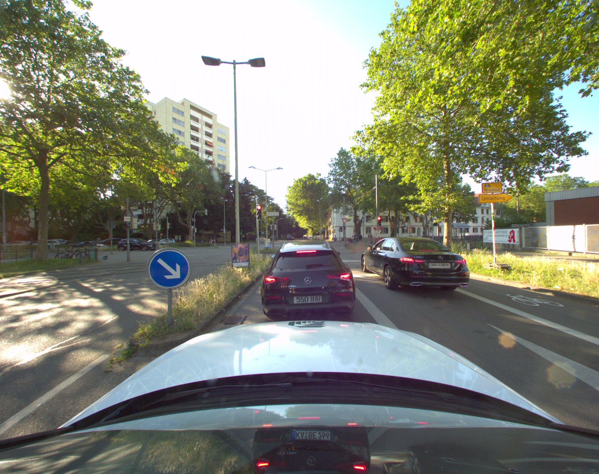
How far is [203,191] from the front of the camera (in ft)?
148

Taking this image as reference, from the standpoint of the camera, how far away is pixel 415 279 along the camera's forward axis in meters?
5.33

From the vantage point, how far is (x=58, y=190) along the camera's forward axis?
16.4 metres

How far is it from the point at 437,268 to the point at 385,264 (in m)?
1.50

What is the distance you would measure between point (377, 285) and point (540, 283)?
14.9ft

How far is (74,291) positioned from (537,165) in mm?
24162

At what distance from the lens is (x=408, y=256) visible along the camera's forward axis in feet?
18.0

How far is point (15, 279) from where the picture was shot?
9601 millimetres

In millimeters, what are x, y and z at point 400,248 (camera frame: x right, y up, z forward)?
(2600, -331, 6044)

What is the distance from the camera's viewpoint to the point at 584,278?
6.41 meters

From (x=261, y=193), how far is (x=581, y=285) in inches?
2555

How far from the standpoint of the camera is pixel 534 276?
6.73m

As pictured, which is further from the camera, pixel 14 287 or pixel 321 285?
pixel 14 287

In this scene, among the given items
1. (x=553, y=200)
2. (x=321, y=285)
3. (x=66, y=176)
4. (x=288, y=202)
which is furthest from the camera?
(x=288, y=202)

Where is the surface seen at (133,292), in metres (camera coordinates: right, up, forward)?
(-5.15, -1.69, 6.78)

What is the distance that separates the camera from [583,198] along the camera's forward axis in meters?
18.7

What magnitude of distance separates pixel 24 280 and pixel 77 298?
19.7ft

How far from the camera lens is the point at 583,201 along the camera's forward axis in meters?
18.7

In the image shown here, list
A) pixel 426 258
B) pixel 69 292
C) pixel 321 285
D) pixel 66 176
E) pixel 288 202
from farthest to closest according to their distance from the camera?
pixel 288 202 → pixel 66 176 → pixel 69 292 → pixel 426 258 → pixel 321 285

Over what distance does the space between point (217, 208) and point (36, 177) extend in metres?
38.2

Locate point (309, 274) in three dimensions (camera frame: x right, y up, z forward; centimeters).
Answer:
(10, -64, 377)

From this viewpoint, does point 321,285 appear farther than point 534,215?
No

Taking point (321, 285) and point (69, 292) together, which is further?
point (69, 292)
